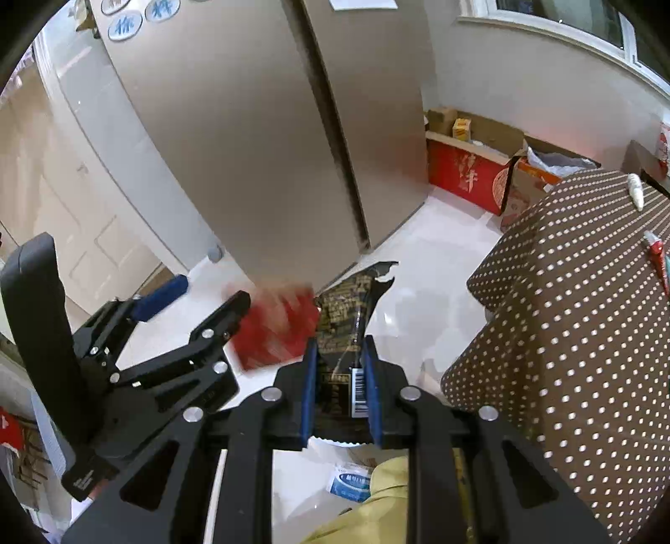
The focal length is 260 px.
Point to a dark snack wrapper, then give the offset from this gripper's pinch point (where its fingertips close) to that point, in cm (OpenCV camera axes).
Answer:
(348, 310), offset (0.4, -2.3, -1.4)

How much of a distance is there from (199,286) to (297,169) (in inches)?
37.36

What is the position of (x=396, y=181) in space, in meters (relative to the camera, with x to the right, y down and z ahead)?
(0.242, -0.397, 0.964)

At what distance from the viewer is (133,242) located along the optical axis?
1.443m

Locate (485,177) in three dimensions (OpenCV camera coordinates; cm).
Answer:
(68.3, -47.2, 96.4)

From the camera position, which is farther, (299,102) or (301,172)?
(301,172)

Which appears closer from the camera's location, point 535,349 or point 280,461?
point 535,349

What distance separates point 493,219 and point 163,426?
1.331 m

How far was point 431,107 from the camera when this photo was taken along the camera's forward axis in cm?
106.9

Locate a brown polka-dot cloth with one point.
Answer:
(565,314)

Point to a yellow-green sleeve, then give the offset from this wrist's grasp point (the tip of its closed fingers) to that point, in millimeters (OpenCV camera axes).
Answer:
(390, 481), offset (74, 242, 142)

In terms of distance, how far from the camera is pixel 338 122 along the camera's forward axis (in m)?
0.658

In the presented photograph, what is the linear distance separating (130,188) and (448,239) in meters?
1.495

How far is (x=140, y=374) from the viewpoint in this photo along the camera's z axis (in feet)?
0.297

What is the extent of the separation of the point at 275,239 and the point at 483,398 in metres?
0.684

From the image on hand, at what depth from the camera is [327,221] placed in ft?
2.800

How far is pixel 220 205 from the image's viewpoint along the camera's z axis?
22.71 inches

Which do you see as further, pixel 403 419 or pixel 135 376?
pixel 135 376

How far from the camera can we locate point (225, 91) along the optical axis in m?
0.417

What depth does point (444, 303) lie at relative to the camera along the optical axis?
88.4cm
